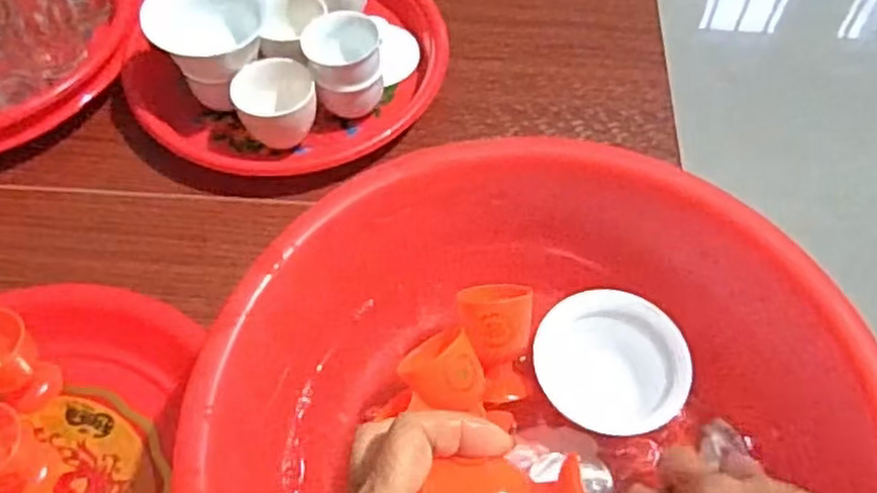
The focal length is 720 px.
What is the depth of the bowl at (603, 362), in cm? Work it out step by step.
Edge pixels: (532, 362), (693, 363)
Actual span ≈ 8.8 cm
Span in the image = sqrt((693 - 532)^2 + (363 - 362)^2) = 161 px
Distance = focal length * actual span / span in the image = 720 * 8.8 / 161 = 39.4 cm
